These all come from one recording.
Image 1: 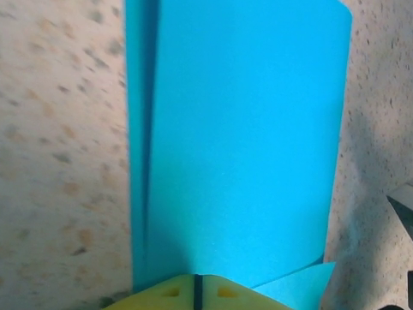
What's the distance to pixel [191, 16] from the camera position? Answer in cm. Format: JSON {"result_cm": 8.6}
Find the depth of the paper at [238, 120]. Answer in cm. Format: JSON {"result_cm": 10.2}
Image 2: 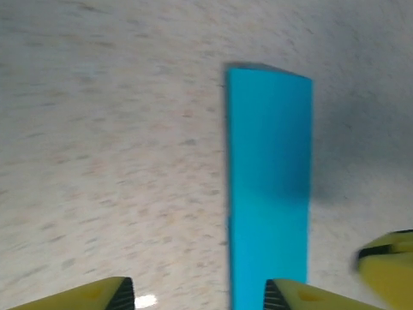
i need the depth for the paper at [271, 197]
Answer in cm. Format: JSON {"result_cm": 25.5}
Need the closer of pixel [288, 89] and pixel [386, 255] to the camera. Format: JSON {"result": "pixel [386, 255]"}
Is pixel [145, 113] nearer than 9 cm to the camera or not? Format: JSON {"result": false}
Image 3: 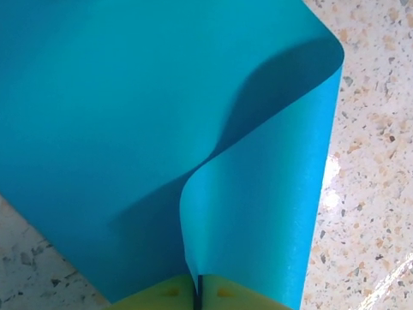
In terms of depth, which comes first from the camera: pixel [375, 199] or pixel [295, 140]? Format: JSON {"result": "pixel [295, 140]"}
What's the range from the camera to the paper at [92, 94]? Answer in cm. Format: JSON {"result_cm": 8.2}
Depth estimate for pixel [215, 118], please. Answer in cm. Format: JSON {"result_cm": 9.1}
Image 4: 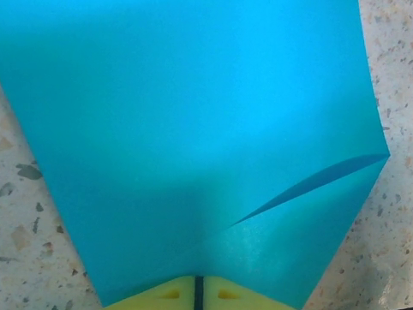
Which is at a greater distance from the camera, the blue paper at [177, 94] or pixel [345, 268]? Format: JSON {"result": "pixel [345, 268]"}
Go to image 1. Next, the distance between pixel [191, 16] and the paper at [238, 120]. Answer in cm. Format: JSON {"result_cm": 3.2}
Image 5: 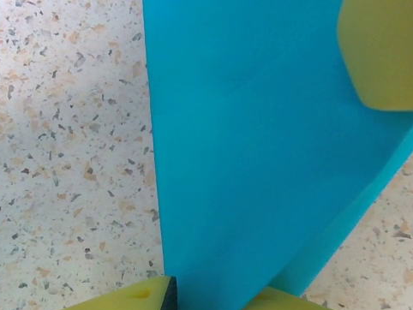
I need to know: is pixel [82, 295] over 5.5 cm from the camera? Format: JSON {"result": true}
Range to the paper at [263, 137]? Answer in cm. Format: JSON {"result_cm": 9.4}
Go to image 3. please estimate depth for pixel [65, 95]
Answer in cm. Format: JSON {"result_cm": 8.0}
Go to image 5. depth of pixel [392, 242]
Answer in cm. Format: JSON {"result_cm": 9.0}
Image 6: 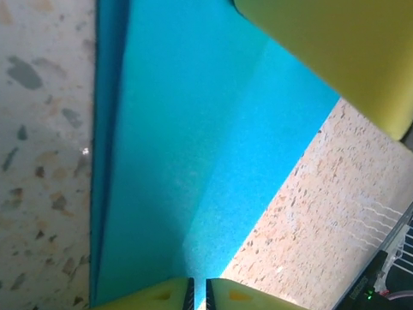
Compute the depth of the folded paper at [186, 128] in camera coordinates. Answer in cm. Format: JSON {"result_cm": 7.1}
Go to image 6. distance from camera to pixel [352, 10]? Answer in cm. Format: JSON {"result_cm": 4.9}
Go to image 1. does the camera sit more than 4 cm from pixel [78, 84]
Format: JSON {"result": true}
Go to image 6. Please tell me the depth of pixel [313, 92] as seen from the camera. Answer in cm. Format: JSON {"result_cm": 11.0}
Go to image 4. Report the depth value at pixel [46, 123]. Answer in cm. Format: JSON {"result_cm": 6.9}
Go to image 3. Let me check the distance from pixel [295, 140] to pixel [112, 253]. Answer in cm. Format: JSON {"result_cm": 5.8}
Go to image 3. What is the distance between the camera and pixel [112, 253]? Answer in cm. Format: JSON {"result_cm": 8.5}
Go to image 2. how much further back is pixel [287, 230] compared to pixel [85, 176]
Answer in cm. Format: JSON {"result_cm": 10.5}
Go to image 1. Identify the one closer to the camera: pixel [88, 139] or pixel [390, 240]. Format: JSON {"result": "pixel [88, 139]"}
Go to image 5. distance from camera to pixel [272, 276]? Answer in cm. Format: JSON {"result_cm": 8.4}
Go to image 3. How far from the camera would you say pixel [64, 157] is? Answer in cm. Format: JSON {"result_cm": 8.1}
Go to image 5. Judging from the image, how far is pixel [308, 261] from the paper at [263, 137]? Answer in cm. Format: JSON {"result_cm": 3.6}
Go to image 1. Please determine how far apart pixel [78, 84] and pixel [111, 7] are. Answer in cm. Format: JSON {"result_cm": 1.8}
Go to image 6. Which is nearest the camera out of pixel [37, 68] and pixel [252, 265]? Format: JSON {"result": "pixel [37, 68]"}
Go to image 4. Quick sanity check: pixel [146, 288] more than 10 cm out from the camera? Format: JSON {"result": false}
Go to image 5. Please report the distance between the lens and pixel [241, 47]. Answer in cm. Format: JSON {"result_cm": 10.2}
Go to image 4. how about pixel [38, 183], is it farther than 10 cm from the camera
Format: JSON {"result": false}
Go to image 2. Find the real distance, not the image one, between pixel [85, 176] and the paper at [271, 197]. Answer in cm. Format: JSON {"result_cm": 14.4}
